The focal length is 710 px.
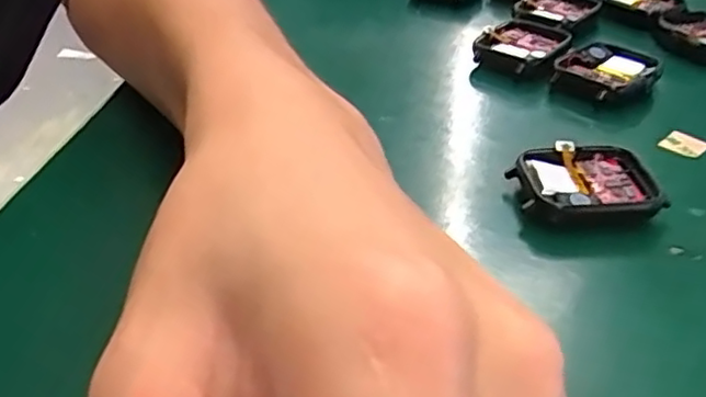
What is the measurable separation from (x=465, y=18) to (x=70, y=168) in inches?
8.99

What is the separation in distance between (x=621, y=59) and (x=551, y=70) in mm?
35

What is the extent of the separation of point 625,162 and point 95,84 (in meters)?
1.813

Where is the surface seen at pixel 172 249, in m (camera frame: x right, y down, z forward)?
(-0.033, 0.009, 0.131)

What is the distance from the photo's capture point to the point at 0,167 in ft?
5.483

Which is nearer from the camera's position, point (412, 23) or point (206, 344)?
point (206, 344)

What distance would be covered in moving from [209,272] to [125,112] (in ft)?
0.659

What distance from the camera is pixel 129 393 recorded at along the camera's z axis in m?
0.114

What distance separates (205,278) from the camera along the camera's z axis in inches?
4.77

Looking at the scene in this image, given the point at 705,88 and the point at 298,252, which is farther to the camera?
the point at 705,88

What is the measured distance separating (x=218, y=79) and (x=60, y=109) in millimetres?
1811

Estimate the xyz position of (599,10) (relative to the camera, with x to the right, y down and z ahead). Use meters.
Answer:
(0.132, -0.101, 0.380)

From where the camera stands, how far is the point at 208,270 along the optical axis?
12.1 cm

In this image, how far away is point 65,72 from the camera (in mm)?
1860

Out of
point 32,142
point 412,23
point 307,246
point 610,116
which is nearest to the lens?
point 307,246

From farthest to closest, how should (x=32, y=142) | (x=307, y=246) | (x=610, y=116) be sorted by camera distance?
(x=32, y=142)
(x=610, y=116)
(x=307, y=246)

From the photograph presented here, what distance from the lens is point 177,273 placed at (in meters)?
0.125

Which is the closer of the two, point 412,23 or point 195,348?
point 195,348

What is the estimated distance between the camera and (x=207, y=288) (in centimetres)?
12.1

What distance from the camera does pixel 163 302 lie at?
12.4cm

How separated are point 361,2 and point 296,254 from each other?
336 mm

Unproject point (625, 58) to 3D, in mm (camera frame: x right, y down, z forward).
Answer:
(124, -64, 322)

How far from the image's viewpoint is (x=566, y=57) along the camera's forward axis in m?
0.319
